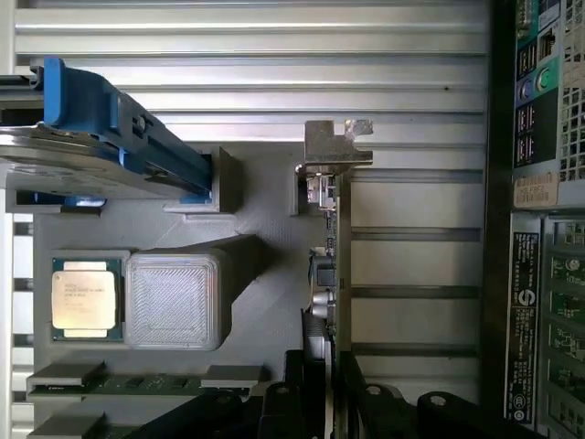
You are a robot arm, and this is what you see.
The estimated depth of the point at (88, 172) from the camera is 14 centimeters.
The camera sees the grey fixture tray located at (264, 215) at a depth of 24 centimeters.
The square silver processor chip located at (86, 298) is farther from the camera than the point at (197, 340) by 13 centimeters.
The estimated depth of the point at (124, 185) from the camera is 17 centimeters.
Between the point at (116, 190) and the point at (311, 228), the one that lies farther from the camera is the point at (311, 228).
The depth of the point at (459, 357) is 24 centimeters.
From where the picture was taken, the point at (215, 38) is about 25 centimeters away.
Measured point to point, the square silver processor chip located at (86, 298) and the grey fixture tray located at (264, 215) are 13 centimeters apart.
